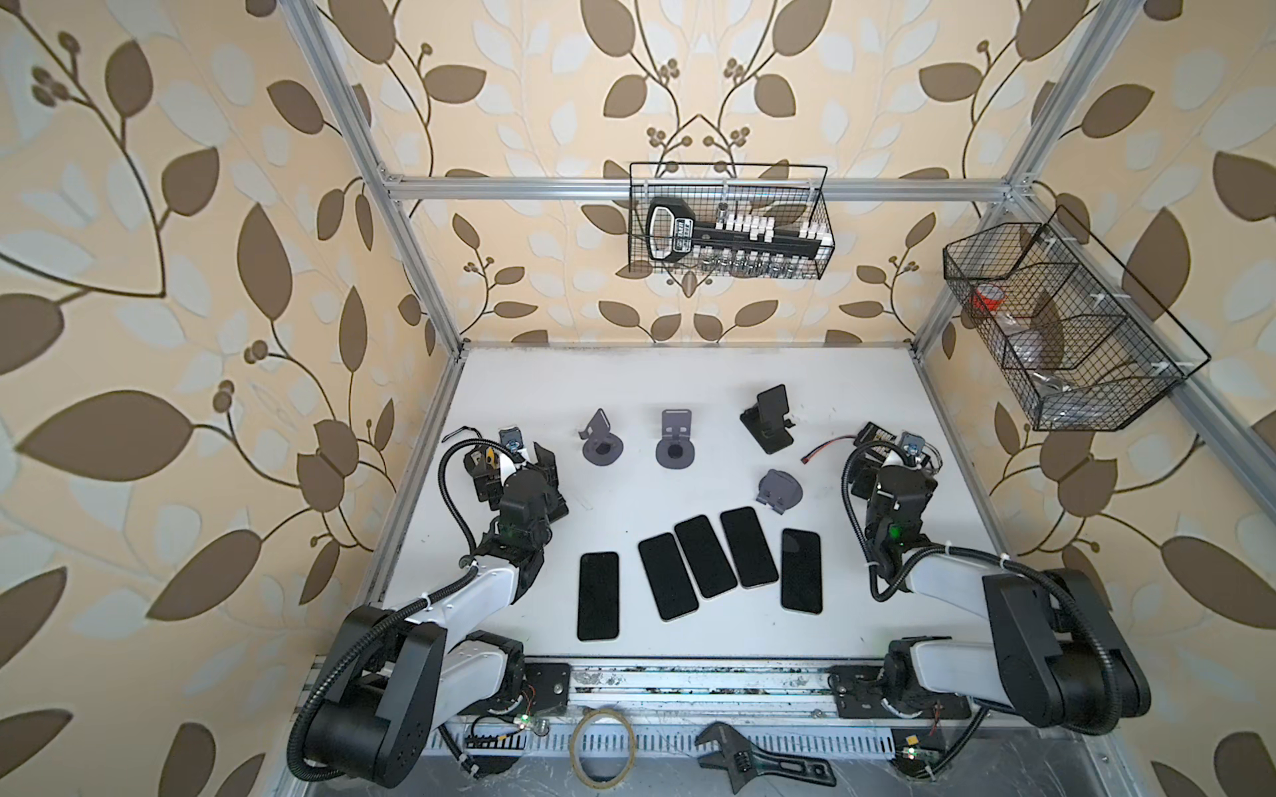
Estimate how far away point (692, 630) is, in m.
0.824
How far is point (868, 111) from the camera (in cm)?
85.2
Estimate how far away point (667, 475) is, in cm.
99.9
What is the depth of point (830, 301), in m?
1.166
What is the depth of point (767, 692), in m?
0.760
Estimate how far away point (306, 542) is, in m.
0.772
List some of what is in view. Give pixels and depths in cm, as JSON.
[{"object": "dark phone on left stand", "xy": [673, 588], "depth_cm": 85.2}, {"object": "green-cased phone", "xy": [598, 574], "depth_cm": 87.0}, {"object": "red capped item in basket", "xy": [987, 297], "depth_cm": 89.1}, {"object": "black adjustable wrench", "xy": [737, 756], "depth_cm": 69.2}, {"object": "black socket set holder", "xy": [672, 228], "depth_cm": 85.1}, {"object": "aluminium frame post", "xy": [325, 54], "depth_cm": 76.7}]
